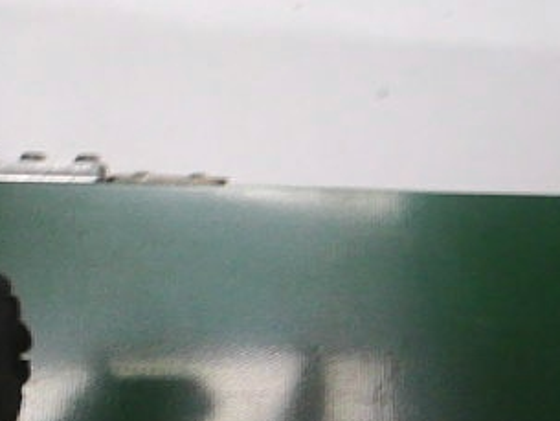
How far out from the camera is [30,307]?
0.24 metres

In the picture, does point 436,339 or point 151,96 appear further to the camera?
point 151,96

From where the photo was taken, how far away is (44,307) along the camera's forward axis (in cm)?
24.2

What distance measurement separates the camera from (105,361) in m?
0.24

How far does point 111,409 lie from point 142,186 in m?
0.06

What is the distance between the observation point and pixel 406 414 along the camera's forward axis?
24.7cm

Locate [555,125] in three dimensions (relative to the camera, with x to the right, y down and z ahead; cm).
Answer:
(10.5, -3.2, 33.8)

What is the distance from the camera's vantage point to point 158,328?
24.4cm

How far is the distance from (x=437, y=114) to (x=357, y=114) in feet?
0.10

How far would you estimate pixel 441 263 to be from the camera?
0.26m

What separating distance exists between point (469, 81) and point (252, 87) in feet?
0.27

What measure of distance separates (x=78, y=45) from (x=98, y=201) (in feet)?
0.32

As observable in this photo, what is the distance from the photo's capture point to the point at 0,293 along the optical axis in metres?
0.11

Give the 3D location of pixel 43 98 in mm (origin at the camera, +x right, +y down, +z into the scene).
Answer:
(-83, -39, 317)

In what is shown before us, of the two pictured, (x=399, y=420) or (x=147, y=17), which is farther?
(x=147, y=17)

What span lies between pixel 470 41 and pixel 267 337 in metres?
0.16

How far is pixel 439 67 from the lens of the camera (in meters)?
0.34

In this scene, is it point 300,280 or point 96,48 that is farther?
point 96,48

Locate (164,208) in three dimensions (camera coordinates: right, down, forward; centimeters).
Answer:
(-3.2, -0.1, 24.9)

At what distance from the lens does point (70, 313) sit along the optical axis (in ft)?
0.80
